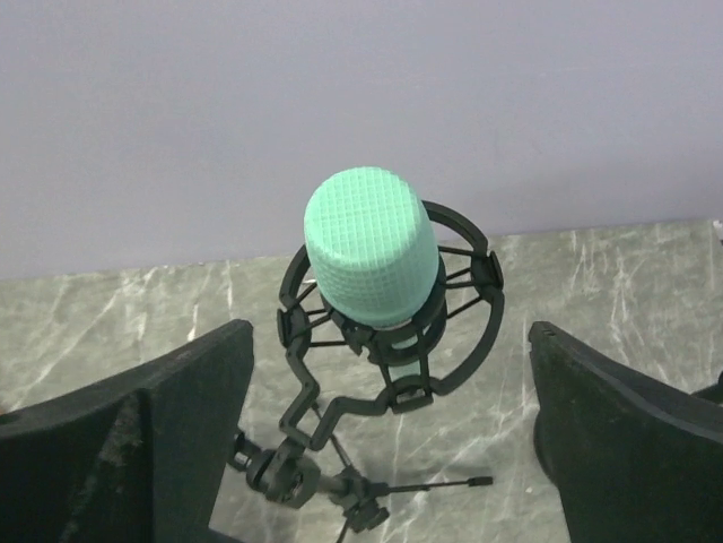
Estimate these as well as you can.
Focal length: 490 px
point x=458, y=434 distance to camera: 47.1 centimeters
point x=633, y=43 depth estimate: 32.7 centimeters
foreground pick, the mint-green microphone @ x=373, y=243 vs point x=127, y=341: the mint-green microphone @ x=373, y=243
the black shock mount @ x=417, y=339 observed depth: 19.8 centimeters
